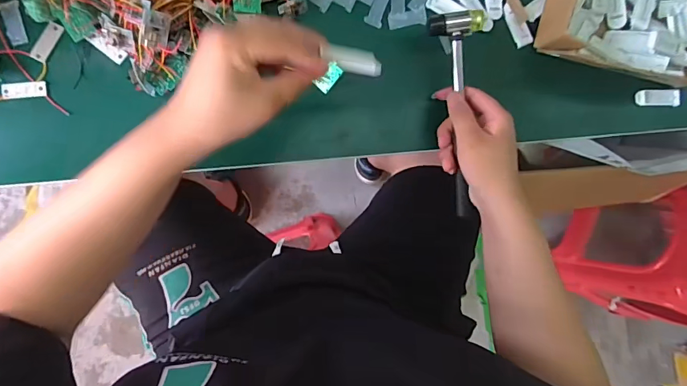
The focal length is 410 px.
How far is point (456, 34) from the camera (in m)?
0.46
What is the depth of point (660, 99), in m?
0.53
